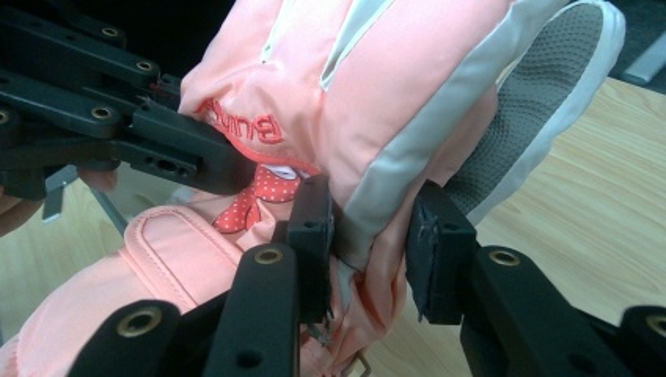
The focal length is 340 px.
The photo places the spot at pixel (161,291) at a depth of 3.2 inches.
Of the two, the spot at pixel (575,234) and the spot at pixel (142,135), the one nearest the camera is the spot at pixel (142,135).
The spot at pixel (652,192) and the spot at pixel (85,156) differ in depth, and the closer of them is the spot at pixel (85,156).
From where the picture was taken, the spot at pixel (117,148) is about 3.9 inches away.
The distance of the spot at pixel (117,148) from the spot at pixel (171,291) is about 1.9 inches.
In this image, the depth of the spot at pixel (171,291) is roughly 3.2 inches.
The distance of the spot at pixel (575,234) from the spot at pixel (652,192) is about 2.9 inches.
